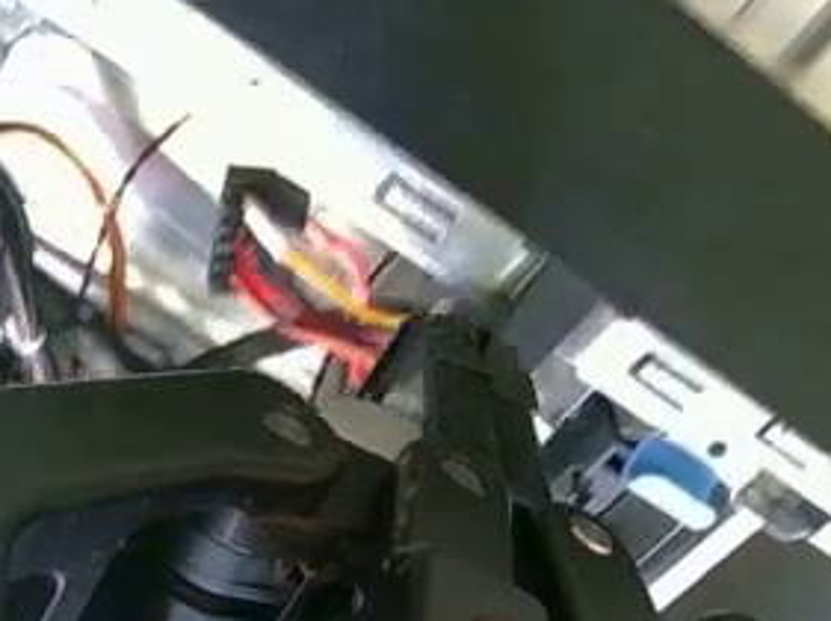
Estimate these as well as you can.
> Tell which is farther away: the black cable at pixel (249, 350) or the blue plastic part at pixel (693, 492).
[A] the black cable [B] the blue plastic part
A
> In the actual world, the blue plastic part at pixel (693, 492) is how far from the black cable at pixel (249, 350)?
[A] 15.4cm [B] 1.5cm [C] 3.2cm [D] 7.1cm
A
